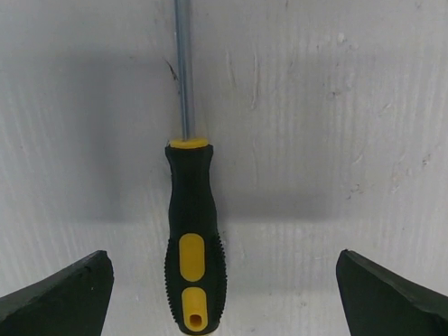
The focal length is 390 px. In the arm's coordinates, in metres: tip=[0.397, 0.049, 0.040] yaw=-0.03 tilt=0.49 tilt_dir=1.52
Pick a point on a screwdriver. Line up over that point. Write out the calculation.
Screwdriver: at (195, 263)
Going straight down, the gripper lands at: (224, 253)
Gap right in the image ≈ -0.011 m
Gap up in the image ≈ 0.000 m
Image right, in the arm's axes = (cos(yaw), sin(yaw)) = (cos(-0.03), sin(-0.03)) = (1.000, -0.030)
Image up, in the arm's axes = (-sin(yaw), cos(yaw)) = (0.030, 1.000)
Move = gap right × image right + gap up × image up = -0.011 × (1.000, -0.030) + 0.000 × (0.030, 1.000) = (-0.011, 0.000) m
Target = tip + move = (0.397, 0.049) + (-0.011, 0.000) = (0.386, 0.049) m
Length of the move = √((-0.011)² + 0.000²) = 0.011 m
Lined up already (within 0.02 m)? 0.011 < 0.02, so yes
